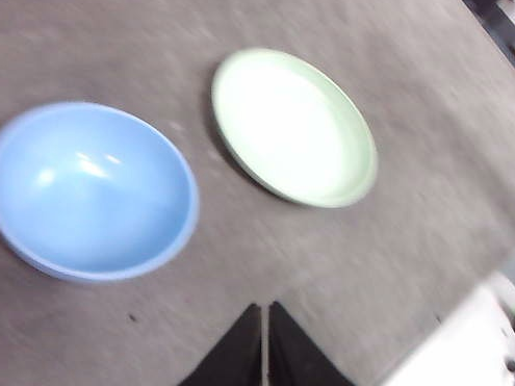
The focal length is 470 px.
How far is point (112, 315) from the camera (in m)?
0.34
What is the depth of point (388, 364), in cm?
43.7
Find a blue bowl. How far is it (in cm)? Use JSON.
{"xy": [89, 193], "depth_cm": 36.6}
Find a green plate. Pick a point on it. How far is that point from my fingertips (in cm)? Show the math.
Where the fingertips would meet: pixel (269, 317), depth: about 12.3 cm
Green plate: pixel (291, 127), depth: about 52.5 cm
Forward = object depth - fingertip depth = 52.5 - 12.3 = 40.2 cm
Right of the fingertips: about 2.8 cm
Down from the fingertips: about -11.4 cm
Straight-line distance = sqrt(forward^2 + right^2 + down^2) = sqrt(40.2^2 + 2.8^2 + (-11.4)^2) = 41.9 cm
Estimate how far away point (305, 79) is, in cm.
56.0
